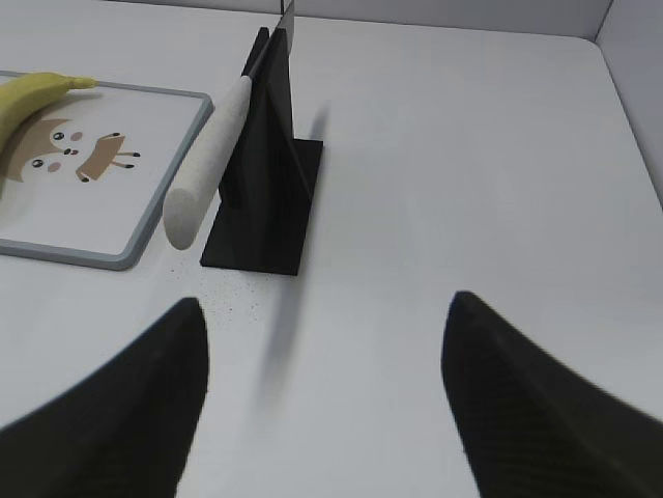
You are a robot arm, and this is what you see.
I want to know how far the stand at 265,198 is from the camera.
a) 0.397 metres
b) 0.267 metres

a

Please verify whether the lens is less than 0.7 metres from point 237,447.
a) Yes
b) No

a

